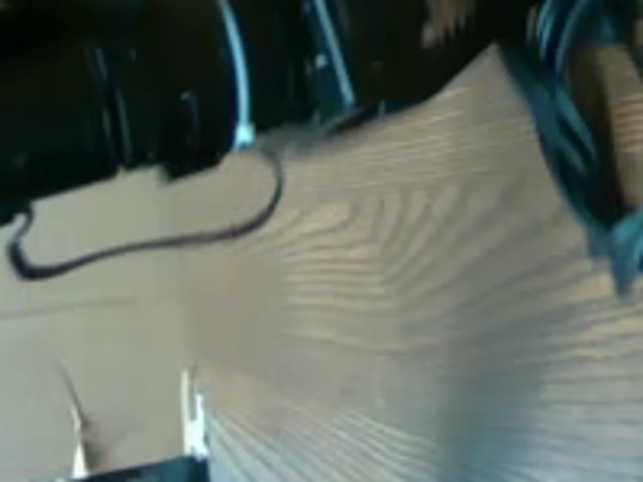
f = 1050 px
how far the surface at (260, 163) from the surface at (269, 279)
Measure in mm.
~81 mm
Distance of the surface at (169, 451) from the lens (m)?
1.035 m, roughly.
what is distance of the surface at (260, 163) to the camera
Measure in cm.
The surface at (260, 163) sits about 73.3 cm away.
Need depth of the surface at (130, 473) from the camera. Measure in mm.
About 1040 mm from the camera.
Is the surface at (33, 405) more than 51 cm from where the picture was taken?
yes
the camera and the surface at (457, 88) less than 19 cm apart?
no
